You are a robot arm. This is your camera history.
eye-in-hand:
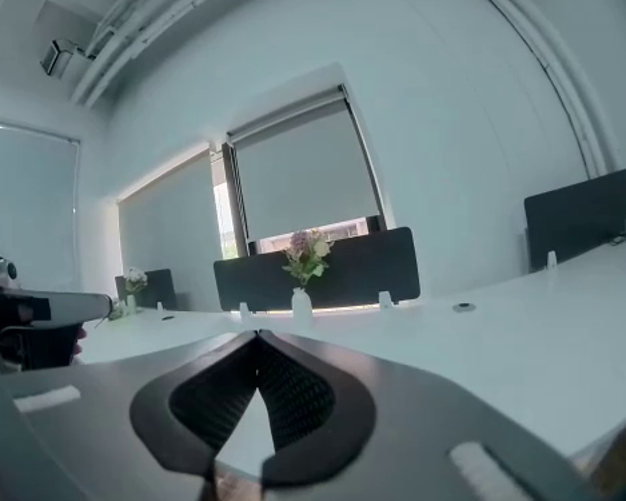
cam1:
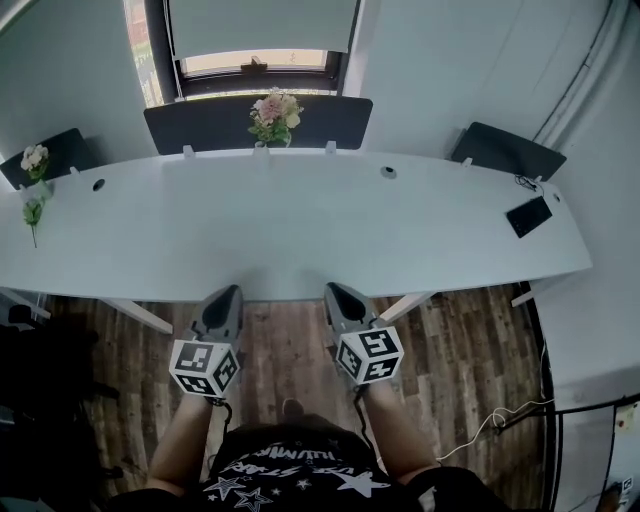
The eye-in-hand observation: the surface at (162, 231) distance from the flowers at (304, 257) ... 117.3 centimeters
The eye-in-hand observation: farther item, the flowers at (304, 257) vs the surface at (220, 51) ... The surface at (220, 51)
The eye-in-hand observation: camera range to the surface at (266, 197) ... 101.6 centimeters
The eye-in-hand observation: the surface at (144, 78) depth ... 101.1 centimeters
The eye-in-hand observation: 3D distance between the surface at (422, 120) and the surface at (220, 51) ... 121.8 centimeters
